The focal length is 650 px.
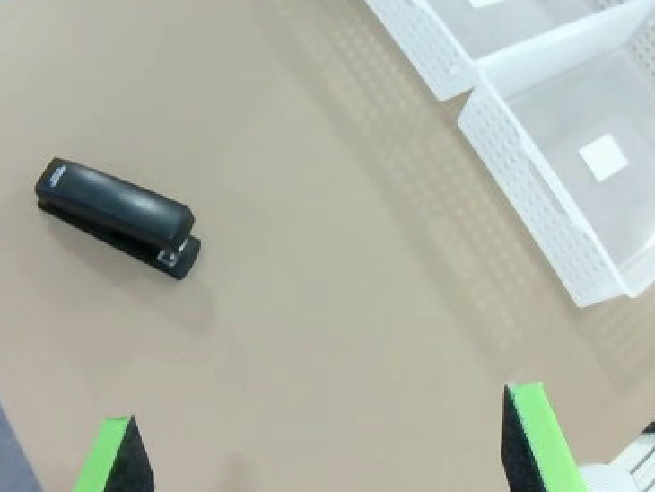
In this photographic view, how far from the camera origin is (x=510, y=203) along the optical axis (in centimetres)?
54.0

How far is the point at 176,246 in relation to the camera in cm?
40.5

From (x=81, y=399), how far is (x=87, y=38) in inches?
11.54

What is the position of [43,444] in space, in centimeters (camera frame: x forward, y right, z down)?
(38.7, -18.5, 13.2)

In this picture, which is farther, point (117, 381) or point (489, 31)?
point (489, 31)

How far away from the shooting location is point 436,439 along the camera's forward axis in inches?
17.95

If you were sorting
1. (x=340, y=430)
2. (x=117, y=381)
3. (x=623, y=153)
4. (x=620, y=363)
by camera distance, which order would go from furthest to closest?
(x=623, y=153) > (x=620, y=363) > (x=340, y=430) > (x=117, y=381)

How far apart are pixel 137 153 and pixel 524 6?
0.428 meters

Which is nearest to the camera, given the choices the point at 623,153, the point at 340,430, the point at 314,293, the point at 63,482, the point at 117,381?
the point at 63,482

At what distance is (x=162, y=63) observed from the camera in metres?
0.506

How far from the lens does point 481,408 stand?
0.473 m

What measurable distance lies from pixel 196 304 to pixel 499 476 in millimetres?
258

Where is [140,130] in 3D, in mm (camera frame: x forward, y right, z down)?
(481, -143, -89)

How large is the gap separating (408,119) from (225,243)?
7.63 inches

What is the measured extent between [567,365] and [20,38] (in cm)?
52.6

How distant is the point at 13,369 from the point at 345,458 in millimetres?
236

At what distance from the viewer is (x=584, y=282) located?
0.496m

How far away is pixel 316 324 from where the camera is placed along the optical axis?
1.522ft

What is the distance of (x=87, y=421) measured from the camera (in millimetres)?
400

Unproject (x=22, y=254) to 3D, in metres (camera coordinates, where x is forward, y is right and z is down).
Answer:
(0.426, -0.215, 0.006)

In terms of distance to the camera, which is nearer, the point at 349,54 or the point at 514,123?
the point at 514,123

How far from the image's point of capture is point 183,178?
18.74 inches

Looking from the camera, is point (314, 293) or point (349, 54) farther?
point (349, 54)
